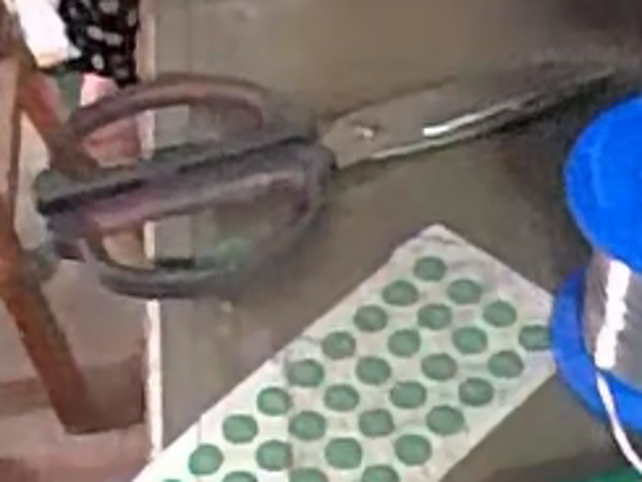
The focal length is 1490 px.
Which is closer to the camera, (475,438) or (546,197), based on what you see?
(475,438)

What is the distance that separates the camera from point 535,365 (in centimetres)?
40.7

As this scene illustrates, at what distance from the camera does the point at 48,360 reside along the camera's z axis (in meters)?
1.522

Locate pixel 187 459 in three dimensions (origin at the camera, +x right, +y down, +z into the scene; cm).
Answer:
(-3.5, 5.7, 39.1)

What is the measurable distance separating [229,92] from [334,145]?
0.041 m

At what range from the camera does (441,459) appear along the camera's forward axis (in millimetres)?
386

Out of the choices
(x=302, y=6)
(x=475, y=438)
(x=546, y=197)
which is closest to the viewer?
(x=475, y=438)

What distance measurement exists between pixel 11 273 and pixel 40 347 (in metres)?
0.230

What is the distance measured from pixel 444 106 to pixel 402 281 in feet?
0.230

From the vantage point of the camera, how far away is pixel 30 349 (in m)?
1.542

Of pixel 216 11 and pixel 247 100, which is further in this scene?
pixel 216 11

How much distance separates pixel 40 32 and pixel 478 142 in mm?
1116

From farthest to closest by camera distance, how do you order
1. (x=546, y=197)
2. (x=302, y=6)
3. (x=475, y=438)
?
1. (x=302, y=6)
2. (x=546, y=197)
3. (x=475, y=438)

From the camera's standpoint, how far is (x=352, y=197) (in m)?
0.457

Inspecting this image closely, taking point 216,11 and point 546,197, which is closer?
point 546,197

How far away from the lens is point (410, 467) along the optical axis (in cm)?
38.3

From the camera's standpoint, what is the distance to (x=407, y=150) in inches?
18.15

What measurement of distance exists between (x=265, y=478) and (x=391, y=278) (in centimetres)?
7.2

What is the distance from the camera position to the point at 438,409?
400 mm

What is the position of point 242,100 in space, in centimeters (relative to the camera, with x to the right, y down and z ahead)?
(-2.5, -4.4, 47.5)

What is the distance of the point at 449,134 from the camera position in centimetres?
46.4

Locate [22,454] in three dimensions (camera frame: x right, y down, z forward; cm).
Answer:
(-28.8, 20.6, 144.4)
